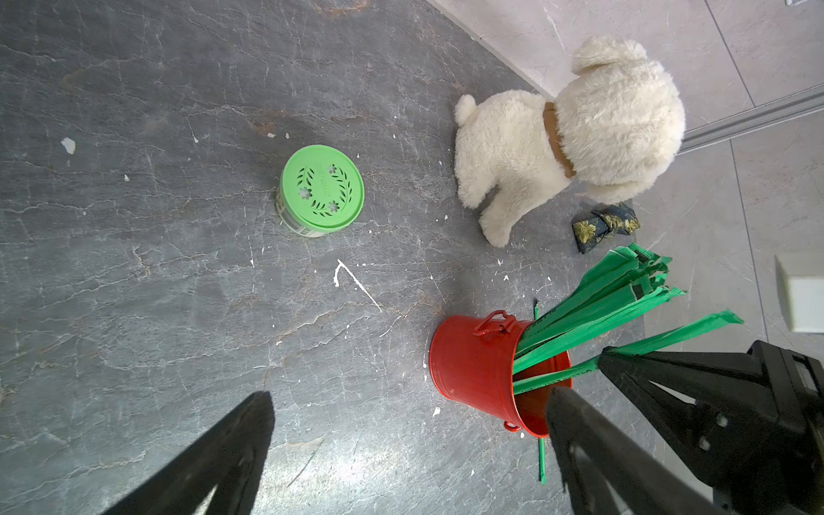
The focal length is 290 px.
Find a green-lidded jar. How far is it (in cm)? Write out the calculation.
Location: (319, 204)
Opposite edges: (280, 182), (363, 201)
Size in the image = sqrt((363 - 280)^2 + (201 - 182)^2) = 85 px
Actual size ≈ 6.7 cm
Distance from the camera = focal length * actual size / size in the image = 290 * 6.7 / 85 = 22.9 cm
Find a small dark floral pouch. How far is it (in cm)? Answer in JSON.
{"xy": [616, 220], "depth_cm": 58.0}
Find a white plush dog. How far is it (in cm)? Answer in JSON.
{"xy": [613, 120], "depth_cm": 27.1}
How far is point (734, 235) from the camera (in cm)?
63.9
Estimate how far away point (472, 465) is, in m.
0.343
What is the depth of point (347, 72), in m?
0.319
